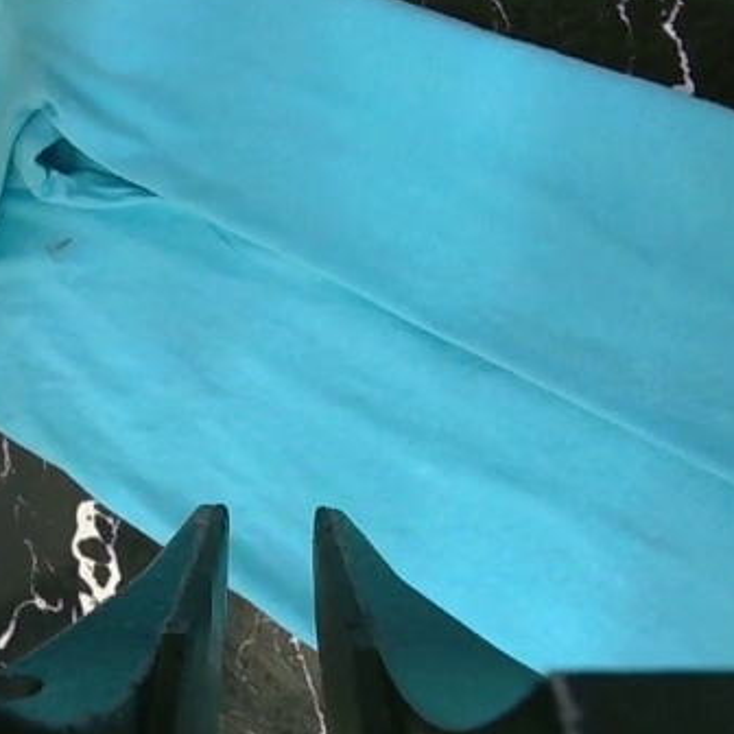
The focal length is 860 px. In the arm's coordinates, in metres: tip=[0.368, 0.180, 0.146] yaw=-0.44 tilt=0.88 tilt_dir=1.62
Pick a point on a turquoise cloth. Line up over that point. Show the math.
Turquoise cloth: at (271, 241)
Where the gripper would land: (479, 433)
Error right in the picture ≈ -0.071 m
Error up in the picture ≈ 0.060 m
Picture right, in the arm's axes = (cos(yaw), sin(yaw)) = (cos(-0.44), sin(-0.44)) = (0.905, -0.426)
Picture up, in the arm's axes = (-sin(yaw), cos(yaw)) = (0.426, 0.905)
Move = error right × picture right + error up × picture up = -0.071 × (0.905, -0.426) + 0.060 × (0.426, 0.905) = (-0.039, 0.085) m
New position = tip + move = (0.368, 0.180) + (-0.039, 0.085) = (0.329, 0.265) m
Length of the move = √((-0.039)² + 0.085²) = 0.094 m
Lined up to begin with (within 0.02 m)? 0.094 ≥ 0.02, so no
